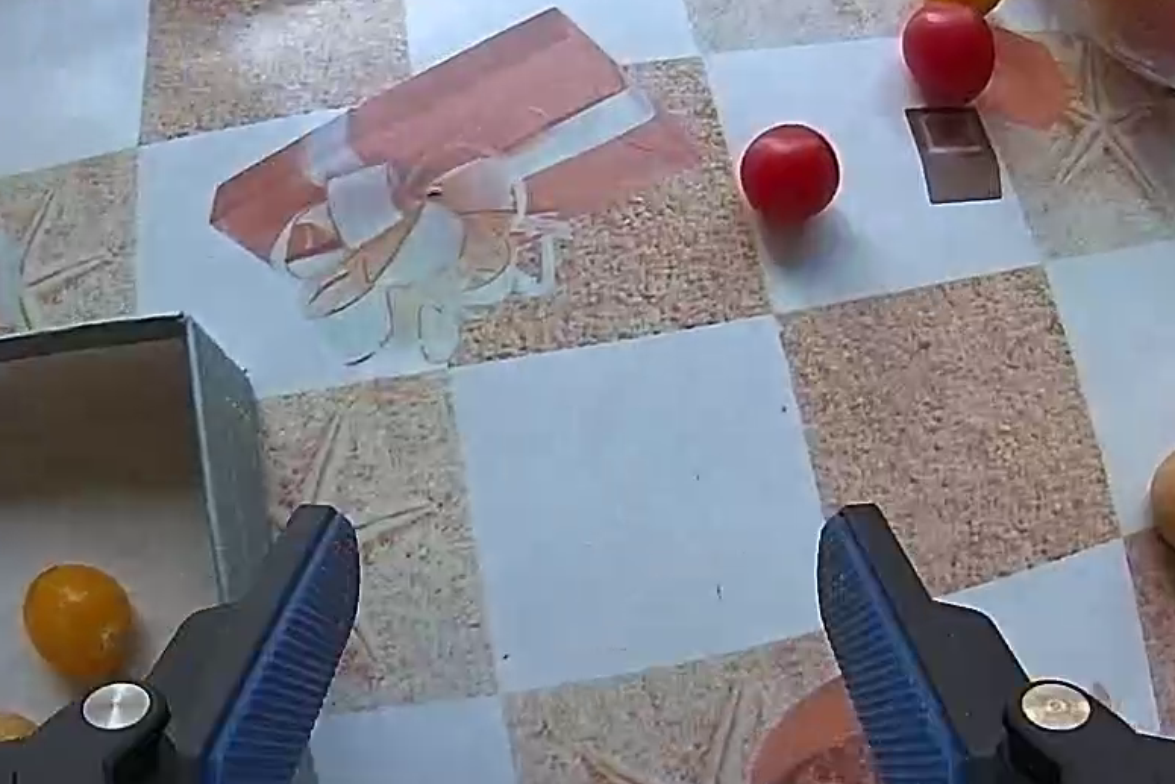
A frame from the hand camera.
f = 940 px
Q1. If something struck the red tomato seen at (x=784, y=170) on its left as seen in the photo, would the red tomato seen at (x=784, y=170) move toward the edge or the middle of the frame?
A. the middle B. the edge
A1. B.

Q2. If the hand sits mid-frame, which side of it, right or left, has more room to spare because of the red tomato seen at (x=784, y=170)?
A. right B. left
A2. B.

